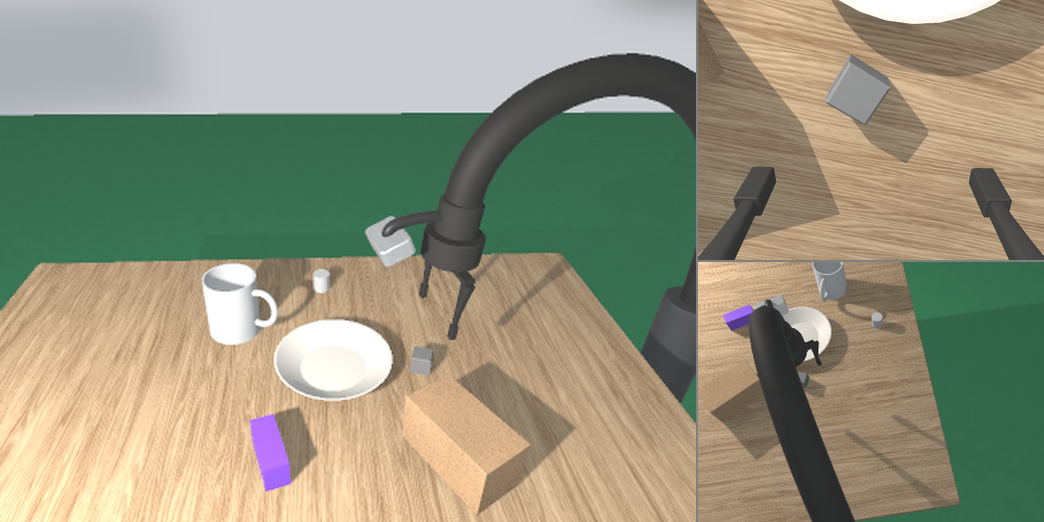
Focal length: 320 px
Which has more distance from the camera: the spot at pixel (716, 124) or the block at (858, 90)? -> spot at pixel (716, 124)
Report the depth value at the spot at pixel (882, 49). In inches, please. Just the number. -> 7.9
What's the camera's distance to the spot at pixel (798, 182)? In inches, please. Just the number. -> 9.3
distance the spot at pixel (798, 182) and the block at (858, 90)
In inches, please. Just the number. -> 3.7
Is distance camera to the spot at pixel (917, 76) smaller than 20 in? (yes/no) -> Yes.
For this image, determine the depth of the spot at pixel (823, 119). In inches, please. Just the number. -> 8.5
